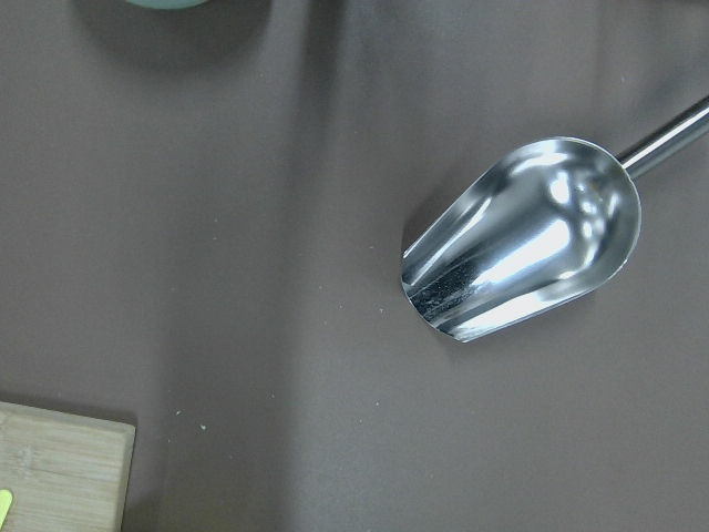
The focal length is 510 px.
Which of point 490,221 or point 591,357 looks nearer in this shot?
point 490,221

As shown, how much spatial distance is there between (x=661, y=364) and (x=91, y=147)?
41.3 cm

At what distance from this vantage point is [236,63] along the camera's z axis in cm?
34.3

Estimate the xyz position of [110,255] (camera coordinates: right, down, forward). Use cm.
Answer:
(-16.5, -0.6, 34.3)

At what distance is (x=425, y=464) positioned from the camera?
0.348 m

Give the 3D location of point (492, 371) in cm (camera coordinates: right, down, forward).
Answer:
(9.3, 7.3, 34.8)

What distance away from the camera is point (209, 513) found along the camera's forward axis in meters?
0.347

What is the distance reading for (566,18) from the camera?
13.63 inches

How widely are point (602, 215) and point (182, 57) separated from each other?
290mm

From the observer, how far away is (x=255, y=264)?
13.58 inches

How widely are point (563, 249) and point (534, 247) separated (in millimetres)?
18

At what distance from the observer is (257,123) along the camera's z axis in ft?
1.128

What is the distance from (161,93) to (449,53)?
19.5cm

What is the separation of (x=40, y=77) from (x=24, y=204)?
8.6 cm

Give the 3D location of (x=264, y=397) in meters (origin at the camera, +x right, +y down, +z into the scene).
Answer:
(-0.062, 0.090, 0.346)

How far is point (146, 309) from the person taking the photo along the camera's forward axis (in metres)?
0.344

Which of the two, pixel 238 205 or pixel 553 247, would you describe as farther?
pixel 238 205

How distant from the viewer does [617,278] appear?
349 millimetres

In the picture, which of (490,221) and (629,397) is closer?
(490,221)

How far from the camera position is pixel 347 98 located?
345 mm

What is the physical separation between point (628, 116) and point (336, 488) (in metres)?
0.321
